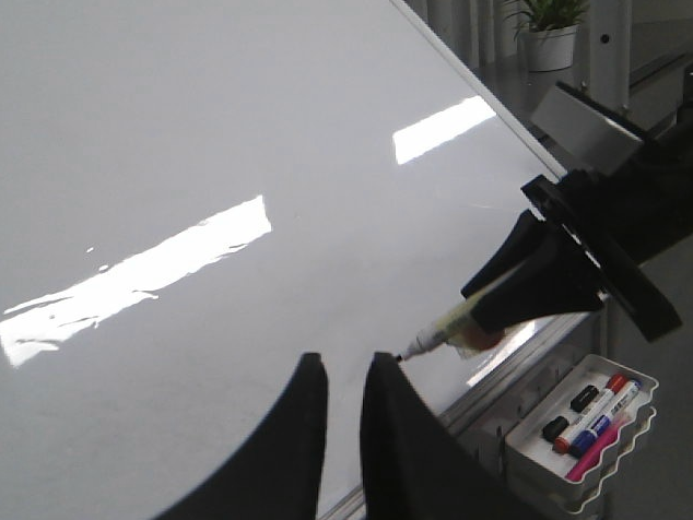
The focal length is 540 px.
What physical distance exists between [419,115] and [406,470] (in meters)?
0.570

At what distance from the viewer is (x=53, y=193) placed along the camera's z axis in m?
0.409

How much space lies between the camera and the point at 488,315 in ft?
1.099

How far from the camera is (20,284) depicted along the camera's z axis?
37.1 cm

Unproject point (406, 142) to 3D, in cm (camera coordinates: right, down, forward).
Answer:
(6.4, -12.6, 57.5)

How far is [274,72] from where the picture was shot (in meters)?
0.554

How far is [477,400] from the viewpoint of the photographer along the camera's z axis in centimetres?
44.7

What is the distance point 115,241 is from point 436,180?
0.319m

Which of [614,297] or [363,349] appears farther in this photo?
[363,349]

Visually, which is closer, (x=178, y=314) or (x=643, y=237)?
(x=643, y=237)

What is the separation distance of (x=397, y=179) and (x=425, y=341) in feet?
0.757

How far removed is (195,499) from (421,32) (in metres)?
0.706

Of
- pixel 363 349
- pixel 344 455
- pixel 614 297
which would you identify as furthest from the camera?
pixel 363 349

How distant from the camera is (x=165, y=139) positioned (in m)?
0.467

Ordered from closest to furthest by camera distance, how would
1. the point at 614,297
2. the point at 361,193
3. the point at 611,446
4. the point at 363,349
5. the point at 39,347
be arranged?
the point at 614,297 → the point at 39,347 → the point at 363,349 → the point at 361,193 → the point at 611,446

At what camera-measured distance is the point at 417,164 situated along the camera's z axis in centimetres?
56.5

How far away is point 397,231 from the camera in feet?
1.676

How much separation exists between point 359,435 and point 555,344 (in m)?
0.455

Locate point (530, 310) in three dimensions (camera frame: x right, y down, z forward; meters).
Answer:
(0.111, 0.031, 0.329)

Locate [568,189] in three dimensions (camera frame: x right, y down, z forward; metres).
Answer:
(0.130, -0.041, 0.316)

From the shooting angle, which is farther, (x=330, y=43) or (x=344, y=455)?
(x=330, y=43)

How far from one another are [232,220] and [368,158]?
16.6cm

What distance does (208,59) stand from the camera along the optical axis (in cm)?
52.9
